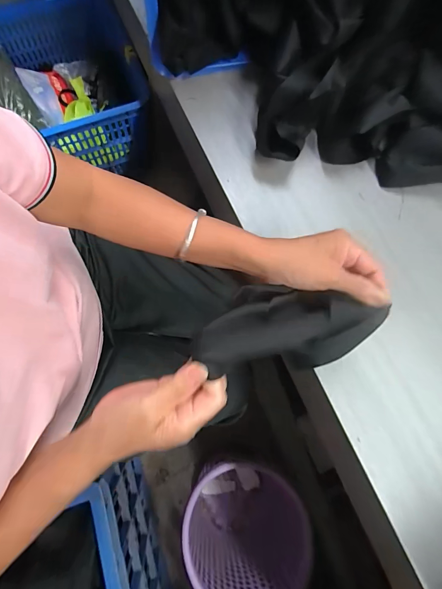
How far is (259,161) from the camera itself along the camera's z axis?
48.7cm

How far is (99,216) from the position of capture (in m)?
0.334

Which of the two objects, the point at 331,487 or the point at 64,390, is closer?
the point at 64,390

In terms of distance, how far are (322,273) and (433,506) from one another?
0.298 meters

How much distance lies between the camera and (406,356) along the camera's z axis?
0.484 meters

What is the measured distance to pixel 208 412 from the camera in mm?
321

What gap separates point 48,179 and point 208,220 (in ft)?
0.551

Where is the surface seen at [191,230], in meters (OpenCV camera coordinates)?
(-0.034, -0.074, 0.344)

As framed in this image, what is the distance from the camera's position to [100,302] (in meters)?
0.491

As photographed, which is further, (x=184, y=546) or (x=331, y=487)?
(x=331, y=487)

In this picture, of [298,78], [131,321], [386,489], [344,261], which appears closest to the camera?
[344,261]

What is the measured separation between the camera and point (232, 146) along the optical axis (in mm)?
480

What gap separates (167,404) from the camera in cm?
31.5

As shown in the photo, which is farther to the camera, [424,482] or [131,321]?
[131,321]

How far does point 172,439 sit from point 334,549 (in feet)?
2.498

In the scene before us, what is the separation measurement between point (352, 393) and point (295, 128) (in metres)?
0.349

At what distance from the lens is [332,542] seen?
910 mm

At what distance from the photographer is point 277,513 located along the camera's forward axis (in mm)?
1017

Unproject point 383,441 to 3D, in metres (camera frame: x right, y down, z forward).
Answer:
(0.179, 0.153, 0.461)

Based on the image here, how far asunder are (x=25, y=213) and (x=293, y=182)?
372 mm

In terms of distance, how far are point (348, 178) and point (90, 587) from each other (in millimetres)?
783

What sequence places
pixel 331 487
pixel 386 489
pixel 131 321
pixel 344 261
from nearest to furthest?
pixel 344 261, pixel 386 489, pixel 131 321, pixel 331 487

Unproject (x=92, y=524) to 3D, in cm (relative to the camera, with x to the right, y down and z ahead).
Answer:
(-22.2, 35.8, 62.1)
